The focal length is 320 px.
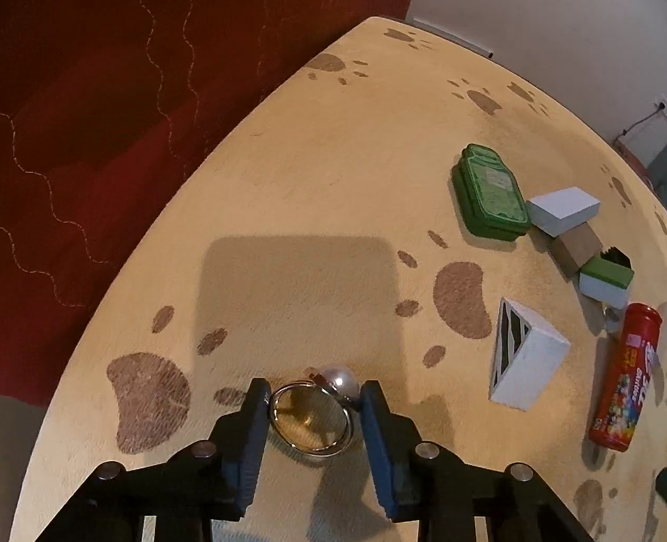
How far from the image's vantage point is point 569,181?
24.0 cm

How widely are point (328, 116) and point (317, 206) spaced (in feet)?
0.269

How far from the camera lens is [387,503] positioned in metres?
0.064

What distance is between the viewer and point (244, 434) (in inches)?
3.16

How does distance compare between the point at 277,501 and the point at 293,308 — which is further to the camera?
the point at 293,308

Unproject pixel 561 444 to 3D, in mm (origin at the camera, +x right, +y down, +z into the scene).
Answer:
(131, 91, 128)

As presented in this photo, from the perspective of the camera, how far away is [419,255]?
0.533ft

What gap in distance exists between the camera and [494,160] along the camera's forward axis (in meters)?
0.185

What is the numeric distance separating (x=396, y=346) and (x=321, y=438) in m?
0.052

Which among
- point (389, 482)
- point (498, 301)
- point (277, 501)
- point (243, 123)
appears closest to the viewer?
point (389, 482)

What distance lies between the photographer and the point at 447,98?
251 mm

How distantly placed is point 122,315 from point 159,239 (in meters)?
0.042

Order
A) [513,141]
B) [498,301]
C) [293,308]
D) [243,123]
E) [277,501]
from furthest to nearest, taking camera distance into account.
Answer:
[513,141] → [243,123] → [498,301] → [293,308] → [277,501]

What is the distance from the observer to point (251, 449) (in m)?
0.079

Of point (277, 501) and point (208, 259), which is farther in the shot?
point (208, 259)

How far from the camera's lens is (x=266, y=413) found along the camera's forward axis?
0.338 feet

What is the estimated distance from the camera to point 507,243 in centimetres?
18.1

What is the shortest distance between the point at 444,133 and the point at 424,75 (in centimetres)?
9.8

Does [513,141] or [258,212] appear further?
[513,141]

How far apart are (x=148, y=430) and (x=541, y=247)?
24.5cm

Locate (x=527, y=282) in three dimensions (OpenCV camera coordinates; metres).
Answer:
(0.117, 0.004, 0.171)

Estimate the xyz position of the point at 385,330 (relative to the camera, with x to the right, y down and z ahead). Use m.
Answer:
(0.023, 0.026, 0.140)

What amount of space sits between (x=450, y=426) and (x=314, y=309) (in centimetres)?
8.0
